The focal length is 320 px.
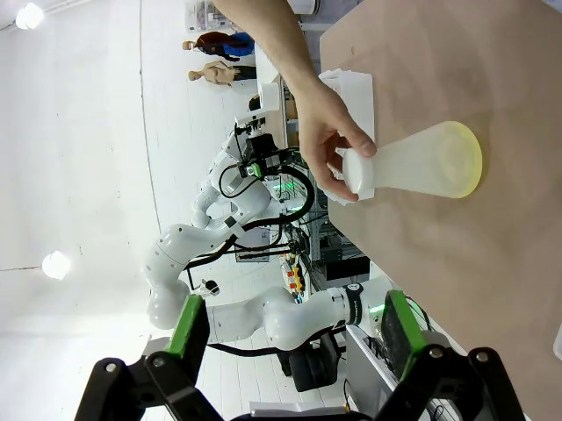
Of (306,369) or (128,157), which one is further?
(128,157)

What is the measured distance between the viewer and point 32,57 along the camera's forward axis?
3.208 m

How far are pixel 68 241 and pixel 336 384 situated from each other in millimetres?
4082

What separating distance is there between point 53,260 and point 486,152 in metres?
5.271

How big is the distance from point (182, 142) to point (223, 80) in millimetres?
993

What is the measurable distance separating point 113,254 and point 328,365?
3.356 meters

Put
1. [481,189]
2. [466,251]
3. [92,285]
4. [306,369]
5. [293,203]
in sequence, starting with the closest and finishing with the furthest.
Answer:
1. [481,189]
2. [466,251]
3. [293,203]
4. [306,369]
5. [92,285]

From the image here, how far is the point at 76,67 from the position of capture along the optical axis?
11.234ft

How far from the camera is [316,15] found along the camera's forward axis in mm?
3179

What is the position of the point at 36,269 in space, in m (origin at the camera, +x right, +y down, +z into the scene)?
(-3.885, 0.858, 3.888)

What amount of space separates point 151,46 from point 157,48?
94mm

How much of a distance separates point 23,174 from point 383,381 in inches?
199.93

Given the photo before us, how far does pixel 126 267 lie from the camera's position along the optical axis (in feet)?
13.870

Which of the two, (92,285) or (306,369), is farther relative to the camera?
(92,285)

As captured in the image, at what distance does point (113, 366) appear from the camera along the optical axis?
9.1cm

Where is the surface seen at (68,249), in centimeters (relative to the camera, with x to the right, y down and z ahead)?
(-321.2, 51.2, 397.6)

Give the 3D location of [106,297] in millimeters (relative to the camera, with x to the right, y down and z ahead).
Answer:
(-2578, 1207, 4048)

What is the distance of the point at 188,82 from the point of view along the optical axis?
385.3 centimetres

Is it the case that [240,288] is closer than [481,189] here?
No

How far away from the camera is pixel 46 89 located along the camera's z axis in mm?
3385

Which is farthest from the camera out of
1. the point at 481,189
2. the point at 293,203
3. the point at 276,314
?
the point at 293,203

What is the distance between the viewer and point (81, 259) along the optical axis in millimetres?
4053

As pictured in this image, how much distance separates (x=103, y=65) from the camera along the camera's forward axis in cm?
352.0
